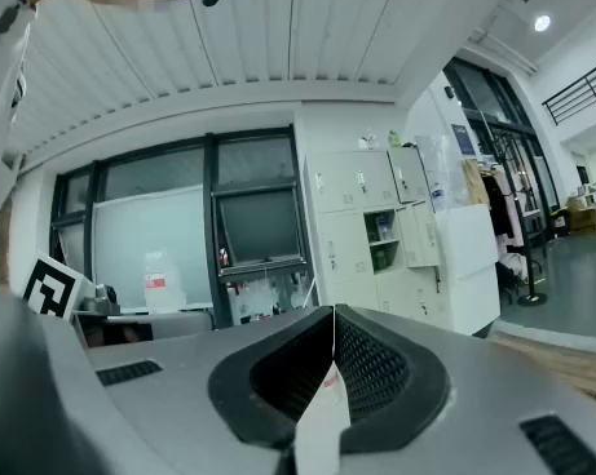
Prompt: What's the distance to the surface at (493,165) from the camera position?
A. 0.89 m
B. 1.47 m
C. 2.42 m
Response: B

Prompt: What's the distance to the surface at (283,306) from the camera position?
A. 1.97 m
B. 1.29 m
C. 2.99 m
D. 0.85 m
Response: A

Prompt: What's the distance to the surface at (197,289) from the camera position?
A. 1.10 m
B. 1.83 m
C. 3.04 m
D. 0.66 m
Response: B

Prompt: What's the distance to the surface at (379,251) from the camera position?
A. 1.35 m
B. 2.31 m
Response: A

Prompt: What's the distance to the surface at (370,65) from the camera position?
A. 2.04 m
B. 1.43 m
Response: B

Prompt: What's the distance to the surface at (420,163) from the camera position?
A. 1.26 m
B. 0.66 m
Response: A

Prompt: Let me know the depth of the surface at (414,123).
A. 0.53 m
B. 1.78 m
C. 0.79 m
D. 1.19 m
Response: B

